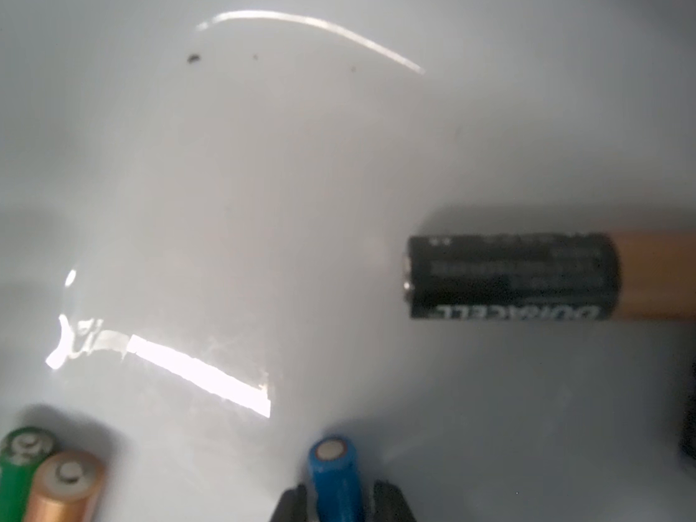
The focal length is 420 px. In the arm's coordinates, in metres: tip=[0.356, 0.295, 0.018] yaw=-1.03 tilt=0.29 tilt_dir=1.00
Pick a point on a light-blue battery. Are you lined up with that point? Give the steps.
Light-blue battery: pixel (333, 455)
Where the gripper would land: (327, 499)
Offset right in the image ≈ 0.001 m
Offset up in the image ≈ 0.012 m
Image right, in the arm's axes = (cos(yaw), sin(yaw)) = (cos(-1.03), sin(-1.03)) = (0.515, -0.857)
Image up, in the arm's axes = (-sin(yaw), cos(yaw)) = (0.857, 0.515)
Move = offset right × image right + offset up × image up = 0.001 × (0.515, -0.857) + 0.012 × (0.857, 0.515) = (0.011, 0.005) m
Goal = tip + move = (0.356, 0.295) + (0.011, 0.005) = (0.367, 0.300) m
Length of the move = √(0.011² + 0.005²) = 0.012 m
Lined up (within 0.02 m)? 0.012 < 0.02, so yes
